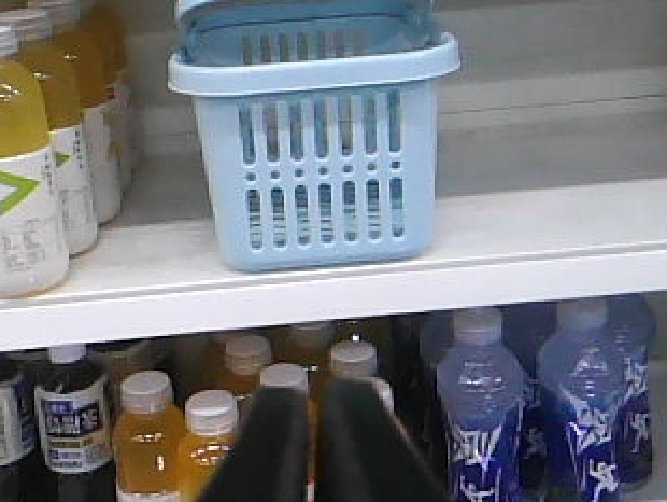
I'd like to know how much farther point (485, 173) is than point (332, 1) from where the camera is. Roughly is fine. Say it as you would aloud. One hundred seventy-four millimetres
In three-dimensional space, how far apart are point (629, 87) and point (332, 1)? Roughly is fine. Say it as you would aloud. Four hundred thirty-one millimetres
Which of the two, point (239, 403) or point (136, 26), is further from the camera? Point (136, 26)
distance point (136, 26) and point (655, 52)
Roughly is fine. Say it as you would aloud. Five hundred eighteen millimetres
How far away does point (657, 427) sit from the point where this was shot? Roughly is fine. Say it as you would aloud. One thousand ninety-three millimetres
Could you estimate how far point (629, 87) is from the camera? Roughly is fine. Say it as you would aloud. One thousand seventy-five millimetres
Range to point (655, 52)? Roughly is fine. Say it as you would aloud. One thousand sixty-nine millimetres
